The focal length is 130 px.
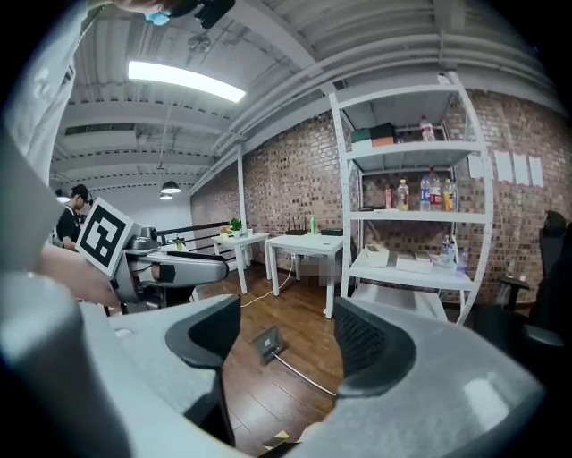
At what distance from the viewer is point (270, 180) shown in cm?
222.9

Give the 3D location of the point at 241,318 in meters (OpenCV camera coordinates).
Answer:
(-0.490, 0.938, 1.260)

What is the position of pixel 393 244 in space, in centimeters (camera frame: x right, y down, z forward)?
(112.3, 15.2, 121.5)

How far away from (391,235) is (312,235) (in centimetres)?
89.5

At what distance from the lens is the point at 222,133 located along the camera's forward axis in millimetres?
2097

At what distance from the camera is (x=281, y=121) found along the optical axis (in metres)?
1.87

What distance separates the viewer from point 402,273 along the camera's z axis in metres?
0.75

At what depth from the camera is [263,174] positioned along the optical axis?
7.612 feet

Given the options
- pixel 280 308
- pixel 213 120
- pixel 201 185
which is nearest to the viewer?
pixel 280 308

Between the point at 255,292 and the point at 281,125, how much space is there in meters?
2.61

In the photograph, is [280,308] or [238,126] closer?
[280,308]

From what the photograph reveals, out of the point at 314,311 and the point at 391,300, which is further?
the point at 314,311

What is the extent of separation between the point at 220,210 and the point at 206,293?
2.58 meters

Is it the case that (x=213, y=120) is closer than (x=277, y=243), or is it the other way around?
(x=277, y=243)

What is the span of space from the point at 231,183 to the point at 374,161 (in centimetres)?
304.1

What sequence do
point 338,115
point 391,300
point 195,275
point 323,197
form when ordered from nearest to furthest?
point 195,275 < point 338,115 < point 391,300 < point 323,197

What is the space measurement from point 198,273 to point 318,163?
1834 mm

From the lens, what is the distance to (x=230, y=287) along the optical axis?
74.73 inches

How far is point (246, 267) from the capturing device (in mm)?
2689

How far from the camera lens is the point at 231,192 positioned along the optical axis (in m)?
3.13

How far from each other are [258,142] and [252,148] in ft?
0.69

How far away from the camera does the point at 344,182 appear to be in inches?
34.45

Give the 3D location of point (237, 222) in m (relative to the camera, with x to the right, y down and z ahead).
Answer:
(-0.708, -0.113, 1.834)
